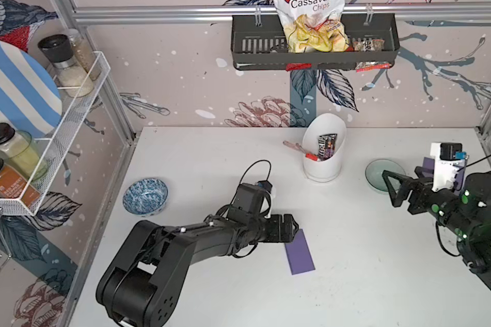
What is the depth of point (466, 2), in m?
0.966
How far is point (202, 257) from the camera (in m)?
0.615
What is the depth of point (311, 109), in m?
1.242
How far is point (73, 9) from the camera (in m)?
0.930
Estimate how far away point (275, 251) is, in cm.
96.3
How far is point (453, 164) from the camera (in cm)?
68.1
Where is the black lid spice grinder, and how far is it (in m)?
(57, 49), 0.796 m
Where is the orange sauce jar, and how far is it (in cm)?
(6, 181), 62.5 cm
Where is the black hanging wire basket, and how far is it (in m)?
(258, 41), 0.961 m
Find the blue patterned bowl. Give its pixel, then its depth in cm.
(146, 197), 106.6 cm
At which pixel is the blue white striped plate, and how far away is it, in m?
(16, 91), 0.744 m
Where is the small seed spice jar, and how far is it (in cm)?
(82, 49), 86.1 cm
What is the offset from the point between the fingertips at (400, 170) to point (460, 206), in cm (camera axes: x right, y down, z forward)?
5.4, 5.7, -15.9
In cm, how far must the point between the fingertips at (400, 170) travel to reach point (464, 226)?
18.9
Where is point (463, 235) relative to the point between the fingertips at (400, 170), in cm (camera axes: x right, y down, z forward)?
6.7, 11.0, -14.6
